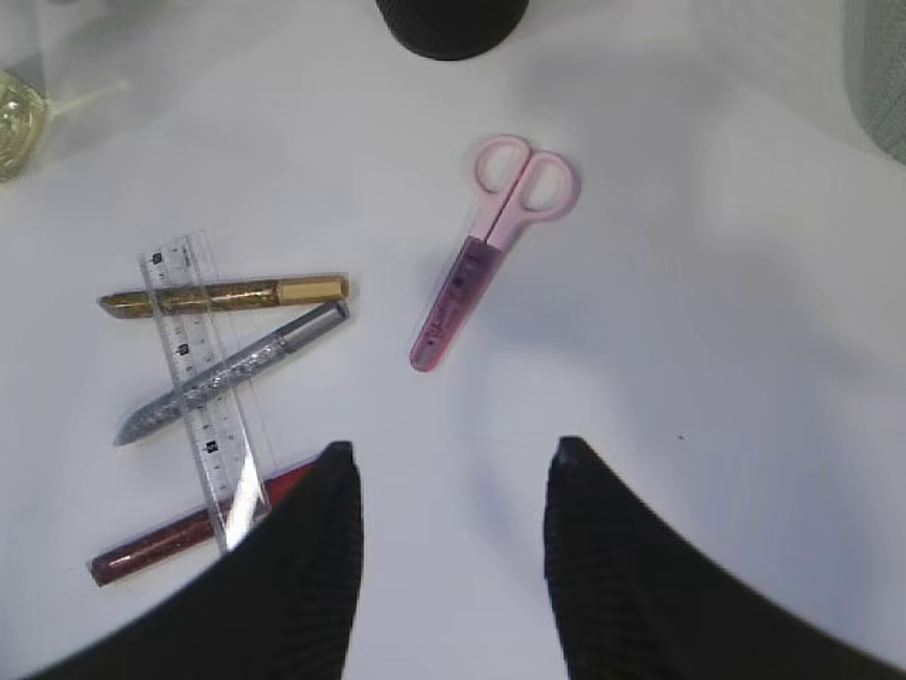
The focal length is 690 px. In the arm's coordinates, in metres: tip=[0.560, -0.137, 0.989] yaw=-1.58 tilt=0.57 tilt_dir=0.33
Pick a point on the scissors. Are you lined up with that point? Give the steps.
Scissors: pixel (504, 208)
Going straight down, the gripper lands at: (534, 413)
Error right in the picture ≈ -0.013 m
Error up in the picture ≈ 0.097 m
Picture right, in the arm's axes = (cos(yaw), sin(yaw)) = (cos(-1.58), sin(-1.58)) = (-0.009, -1.000)
Picture up, in the arm's axes = (-sin(yaw), cos(yaw)) = (1.000, -0.009)
Move = error right × picture right + error up × picture up = -0.013 × (-0.009, -1.000) + 0.097 × (1.000, -0.009) = (0.097, 0.012) m
Goal = tip + move = (0.560, -0.137) + (0.097, 0.012) = (0.657, -0.125) m
Distance to move = √(0.097² + 0.012²) = 0.098 m
Lined up (within 0.02 m)? 0.098 ≥ 0.02, so no
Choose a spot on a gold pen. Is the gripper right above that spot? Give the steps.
Gold pen: pixel (309, 289)
Going straight down, the gripper lands at: (534, 413)
Error right in the picture ≈ -0.108 m
Error up in the picture ≈ 0.060 m
Picture right, in the arm's axes = (cos(yaw), sin(yaw)) = (cos(-1.58), sin(-1.58)) = (-0.009, -1.000)
Picture up, in the arm's axes = (-sin(yaw), cos(yaw)) = (1.000, -0.009)
Move = error right × picture right + error up × picture up = -0.108 × (-0.009, -1.000) + 0.060 × (1.000, -0.009) = (0.061, 0.107) m
Goal = tip + move = (0.560, -0.137) + (0.061, 0.107) = (0.621, -0.030) m
Distance to move = √(0.061² + 0.107²) = 0.123 m
Lined up (within 0.02 m)? 0.123 ≥ 0.02, so no
